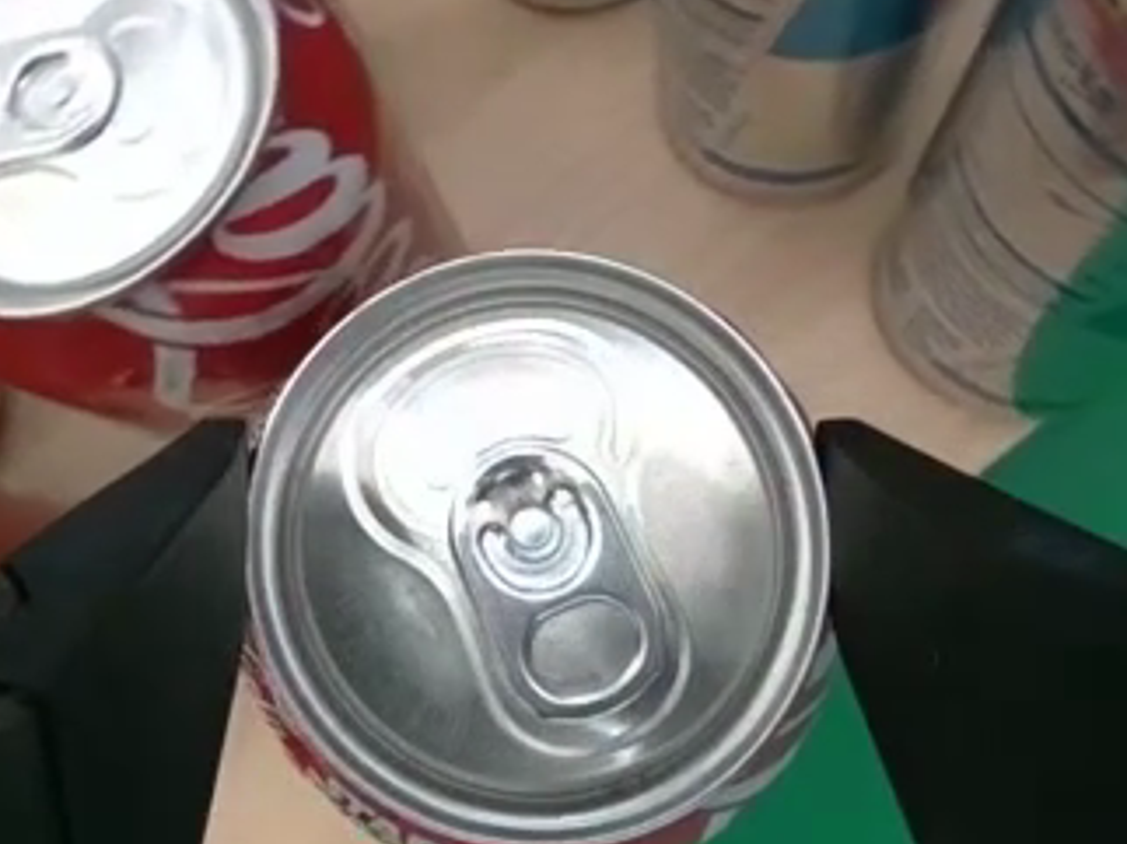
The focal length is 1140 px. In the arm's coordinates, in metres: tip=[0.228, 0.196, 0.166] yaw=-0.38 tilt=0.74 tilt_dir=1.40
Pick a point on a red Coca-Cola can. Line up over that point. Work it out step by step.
Red Coca-Cola can: pixel (523, 551)
Where the gripper would land: (534, 477)
Error right in the image ≈ 0.000 m
Error up in the image ≈ -0.008 m
Image right, in the arm's axes = (cos(yaw), sin(yaw)) = (cos(-0.38), sin(-0.38)) = (0.929, -0.371)
Image up, in the arm's axes = (-sin(yaw), cos(yaw)) = (0.371, 0.929)
Move = error right * image right + error up * image up = 0.000 * (0.929, -0.371) + (-0.008) * (0.371, 0.929) = (-0.003, -0.007) m
Target = tip + move = (0.228, 0.196) + (-0.003, -0.007) = (0.225, 0.189) m
Distance to move = sqrt((-0.003)^2 + (-0.007)^2) = 0.008 m
Already lined up (within 0.02 m)? 0.008 < 0.02, so yes
